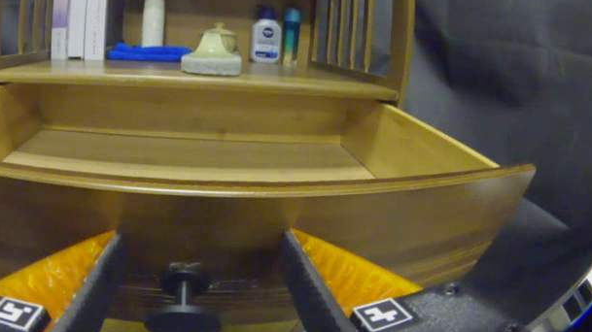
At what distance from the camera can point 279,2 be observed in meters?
0.596

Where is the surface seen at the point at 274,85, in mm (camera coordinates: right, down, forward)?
(-22, -101, 337)

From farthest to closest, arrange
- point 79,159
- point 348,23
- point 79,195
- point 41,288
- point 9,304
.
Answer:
1. point 348,23
2. point 79,159
3. point 79,195
4. point 41,288
5. point 9,304

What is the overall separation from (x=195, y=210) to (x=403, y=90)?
0.344 meters

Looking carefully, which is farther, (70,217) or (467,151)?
(467,151)

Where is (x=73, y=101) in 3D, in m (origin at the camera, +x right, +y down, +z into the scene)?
(-0.317, -0.099, 0.358)

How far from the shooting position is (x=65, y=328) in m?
0.060

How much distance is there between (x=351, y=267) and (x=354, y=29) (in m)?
0.474

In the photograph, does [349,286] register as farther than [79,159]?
No

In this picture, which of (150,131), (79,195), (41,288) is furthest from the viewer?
(150,131)

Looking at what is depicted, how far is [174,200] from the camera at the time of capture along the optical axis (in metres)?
0.128

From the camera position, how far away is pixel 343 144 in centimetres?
50.0

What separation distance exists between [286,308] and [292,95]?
0.346m

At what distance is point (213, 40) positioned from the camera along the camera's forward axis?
0.330m

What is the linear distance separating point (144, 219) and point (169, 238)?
0.017 m

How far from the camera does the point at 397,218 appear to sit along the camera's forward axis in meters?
0.174

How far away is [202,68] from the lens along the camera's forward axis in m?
0.323

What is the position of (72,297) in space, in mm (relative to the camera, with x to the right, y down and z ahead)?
(-69, 57, 77)

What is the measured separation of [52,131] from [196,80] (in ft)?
0.894

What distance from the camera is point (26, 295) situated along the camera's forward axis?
67mm

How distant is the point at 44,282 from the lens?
7.8 centimetres

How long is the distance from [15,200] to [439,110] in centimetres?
97.3

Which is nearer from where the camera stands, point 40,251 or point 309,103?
point 40,251
